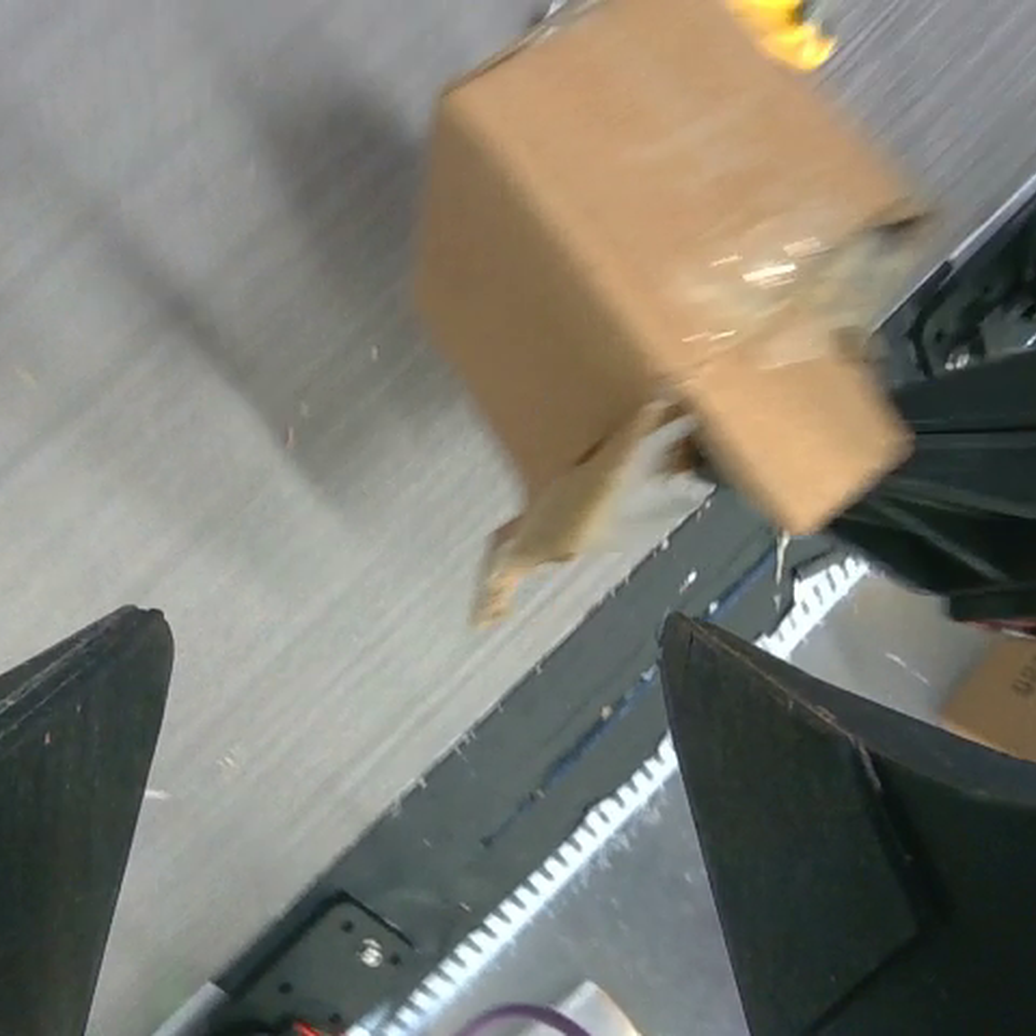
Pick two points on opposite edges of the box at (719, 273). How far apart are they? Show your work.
Physical size ≈ 12.8 cm
Endpoints: (429, 331), (906, 236)
Size in the image = √((906 − 429)² + (331 − 236)²) = 486 px
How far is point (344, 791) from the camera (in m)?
0.385
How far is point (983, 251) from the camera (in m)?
0.452
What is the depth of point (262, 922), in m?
0.389
